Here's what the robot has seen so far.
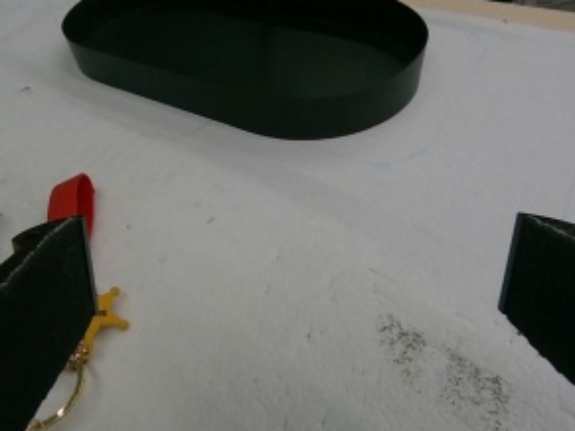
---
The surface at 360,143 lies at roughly 257 mm from the camera.
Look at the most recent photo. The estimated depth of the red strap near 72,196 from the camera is 212 mm.
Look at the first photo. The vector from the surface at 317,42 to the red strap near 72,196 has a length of 223 mm.
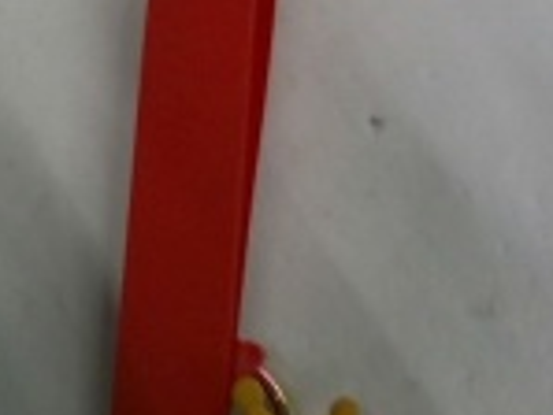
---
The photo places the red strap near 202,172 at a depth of 112 mm.
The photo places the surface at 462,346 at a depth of 126 mm.
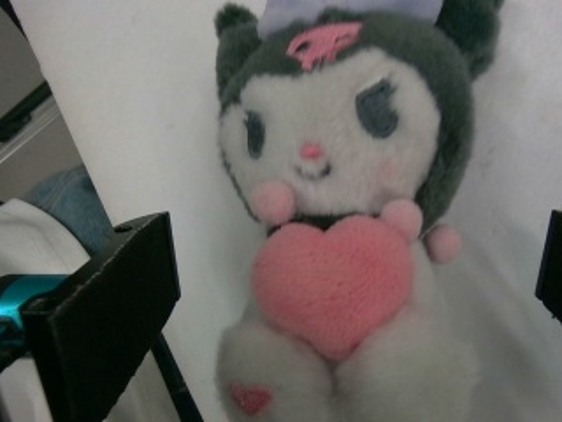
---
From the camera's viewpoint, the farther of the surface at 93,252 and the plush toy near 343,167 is the surface at 93,252.
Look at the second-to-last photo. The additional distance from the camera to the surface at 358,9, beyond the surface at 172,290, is 21 mm.
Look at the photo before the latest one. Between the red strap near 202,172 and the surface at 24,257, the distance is 31 mm.
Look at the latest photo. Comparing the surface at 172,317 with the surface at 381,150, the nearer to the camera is the surface at 381,150.
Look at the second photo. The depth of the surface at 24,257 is 120 mm.
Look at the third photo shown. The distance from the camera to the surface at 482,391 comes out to 96 mm.
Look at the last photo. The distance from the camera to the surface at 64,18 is 230 mm.
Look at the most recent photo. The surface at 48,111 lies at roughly 1370 mm from the camera.
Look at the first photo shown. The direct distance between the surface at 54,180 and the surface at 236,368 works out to 164 mm.
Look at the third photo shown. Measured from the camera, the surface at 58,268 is 230 mm away.
